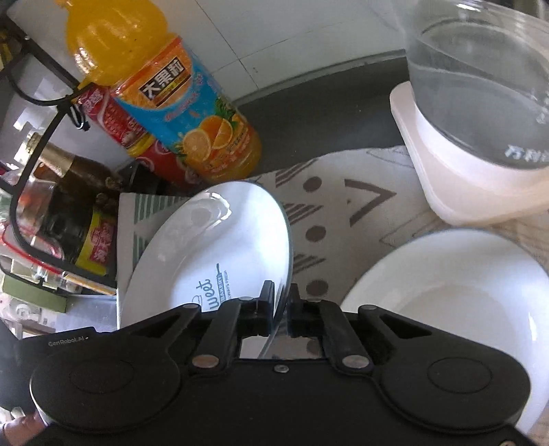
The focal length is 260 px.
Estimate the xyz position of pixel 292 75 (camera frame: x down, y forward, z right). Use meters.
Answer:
(-0.168, 0.249, 0.014)

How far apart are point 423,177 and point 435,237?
0.054m

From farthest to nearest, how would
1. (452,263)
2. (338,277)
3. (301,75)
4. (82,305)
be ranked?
(82,305), (301,75), (338,277), (452,263)

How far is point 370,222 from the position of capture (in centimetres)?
19.0

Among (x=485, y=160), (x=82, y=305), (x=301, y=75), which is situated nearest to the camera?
(x=485, y=160)

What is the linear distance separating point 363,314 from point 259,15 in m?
0.256

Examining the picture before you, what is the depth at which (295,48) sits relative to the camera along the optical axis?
21.8cm

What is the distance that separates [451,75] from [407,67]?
0.482 ft

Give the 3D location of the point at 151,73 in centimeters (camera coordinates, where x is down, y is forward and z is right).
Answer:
(-11.7, 15.1, -9.8)

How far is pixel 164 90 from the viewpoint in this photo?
6.57 inches

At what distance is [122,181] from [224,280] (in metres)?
0.223

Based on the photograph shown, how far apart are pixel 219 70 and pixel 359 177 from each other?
18.9 centimetres

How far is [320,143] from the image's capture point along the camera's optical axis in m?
0.241

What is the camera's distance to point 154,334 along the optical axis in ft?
0.237

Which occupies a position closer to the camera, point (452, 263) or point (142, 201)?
point (452, 263)

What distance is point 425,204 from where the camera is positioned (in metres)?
0.176

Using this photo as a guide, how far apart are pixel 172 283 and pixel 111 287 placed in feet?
0.272

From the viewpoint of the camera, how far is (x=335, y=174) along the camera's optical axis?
0.217 m

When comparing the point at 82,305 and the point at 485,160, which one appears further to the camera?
the point at 82,305

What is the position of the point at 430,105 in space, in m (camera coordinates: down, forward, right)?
(-0.082, 0.137, 0.101)

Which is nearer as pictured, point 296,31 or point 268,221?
point 268,221

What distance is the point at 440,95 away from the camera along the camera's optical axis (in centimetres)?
11.8

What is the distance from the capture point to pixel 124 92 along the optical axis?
15.5cm
